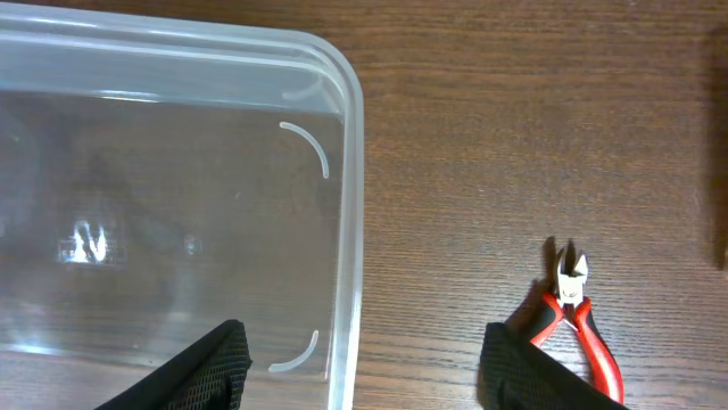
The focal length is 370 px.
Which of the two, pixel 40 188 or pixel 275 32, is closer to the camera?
pixel 275 32

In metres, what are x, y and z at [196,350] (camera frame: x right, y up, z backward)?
(-0.033, -0.030, -0.074)

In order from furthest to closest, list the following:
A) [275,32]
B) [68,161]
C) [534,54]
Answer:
[68,161] > [534,54] > [275,32]

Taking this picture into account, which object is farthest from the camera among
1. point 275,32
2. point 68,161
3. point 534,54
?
point 68,161

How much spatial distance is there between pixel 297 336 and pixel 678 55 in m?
0.258

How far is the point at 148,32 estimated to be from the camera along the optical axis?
0.340 ft

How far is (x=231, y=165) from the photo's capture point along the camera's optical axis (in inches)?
8.22

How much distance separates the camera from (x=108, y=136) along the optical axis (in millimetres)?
210

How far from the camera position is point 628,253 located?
0.671ft

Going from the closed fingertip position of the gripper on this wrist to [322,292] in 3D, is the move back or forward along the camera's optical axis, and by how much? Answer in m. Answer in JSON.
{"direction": "forward", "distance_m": 0.121}

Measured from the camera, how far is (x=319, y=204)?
0.209m

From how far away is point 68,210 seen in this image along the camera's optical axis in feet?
0.712

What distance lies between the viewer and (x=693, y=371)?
0.697 ft

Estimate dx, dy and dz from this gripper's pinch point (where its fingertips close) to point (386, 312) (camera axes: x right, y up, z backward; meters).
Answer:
(0.015, -0.029, -0.121)

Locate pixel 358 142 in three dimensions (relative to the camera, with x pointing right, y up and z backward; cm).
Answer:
(-0.1, 1.7, -10.6)

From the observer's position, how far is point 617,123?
0.642 ft

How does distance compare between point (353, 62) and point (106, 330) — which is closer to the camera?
point (353, 62)

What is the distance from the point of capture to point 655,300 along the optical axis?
0.681 ft

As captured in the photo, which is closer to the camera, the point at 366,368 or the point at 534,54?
the point at 534,54

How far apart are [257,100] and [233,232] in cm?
7.6

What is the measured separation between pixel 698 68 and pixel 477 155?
0.396ft

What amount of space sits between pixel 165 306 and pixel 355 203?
0.573ft

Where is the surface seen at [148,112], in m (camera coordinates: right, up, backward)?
(-0.120, 0.052, -0.207)

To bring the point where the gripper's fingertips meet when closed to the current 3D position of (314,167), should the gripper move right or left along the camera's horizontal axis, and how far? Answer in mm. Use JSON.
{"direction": "left", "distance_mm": 26}

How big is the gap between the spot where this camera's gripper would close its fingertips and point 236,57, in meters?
0.089

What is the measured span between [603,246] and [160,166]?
0.254 m

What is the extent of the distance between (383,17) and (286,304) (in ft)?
0.556
